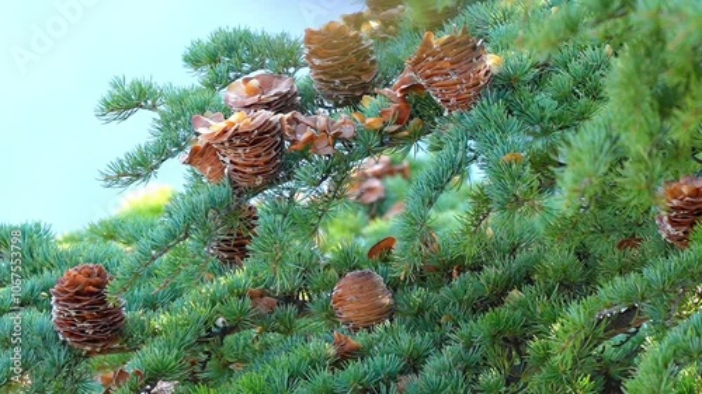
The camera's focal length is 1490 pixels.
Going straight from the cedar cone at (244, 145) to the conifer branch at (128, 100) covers 17.6 centimeters.
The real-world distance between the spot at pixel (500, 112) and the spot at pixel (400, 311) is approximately 18.8 centimeters.
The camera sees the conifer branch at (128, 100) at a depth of 117.1 centimeters.
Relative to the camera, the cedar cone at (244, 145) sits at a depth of 103.2 centimeters.
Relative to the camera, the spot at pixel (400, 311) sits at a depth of 112.8 centimeters.
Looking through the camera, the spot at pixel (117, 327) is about 114.4 centimeters away.
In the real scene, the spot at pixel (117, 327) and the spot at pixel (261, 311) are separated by 11.2 centimeters, point to point.
